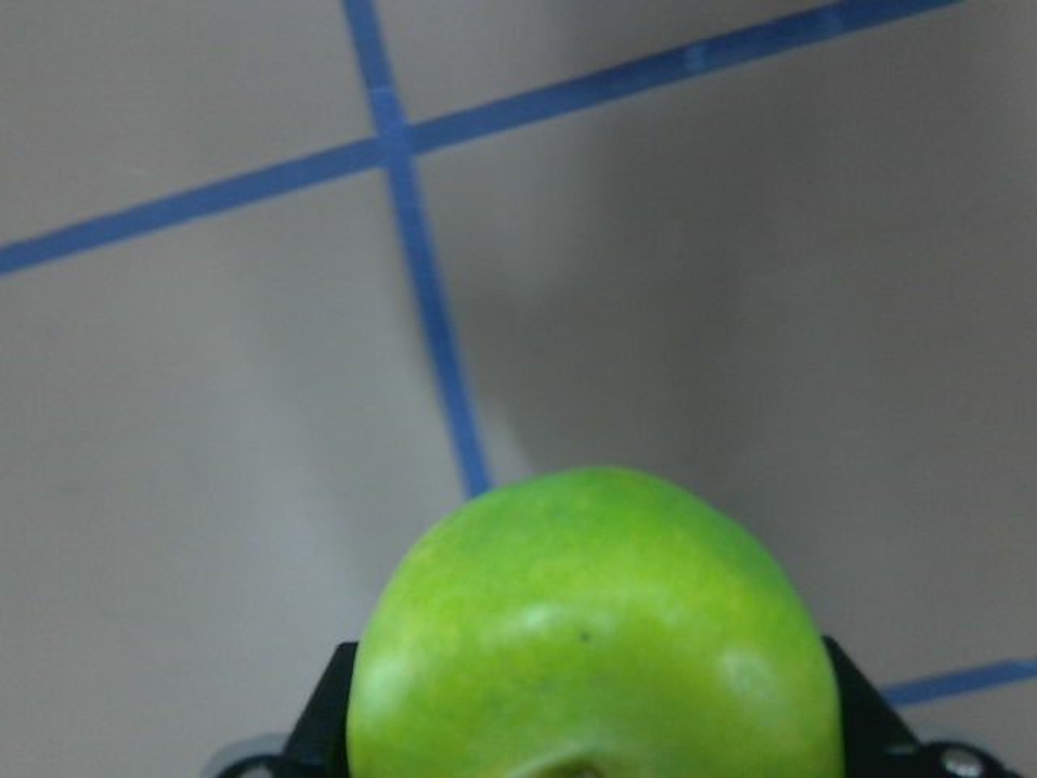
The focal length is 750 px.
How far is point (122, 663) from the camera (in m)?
0.278
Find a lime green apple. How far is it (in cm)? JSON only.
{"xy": [585, 624], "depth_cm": 11.2}
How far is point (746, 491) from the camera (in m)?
0.258
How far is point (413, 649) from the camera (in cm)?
11.8
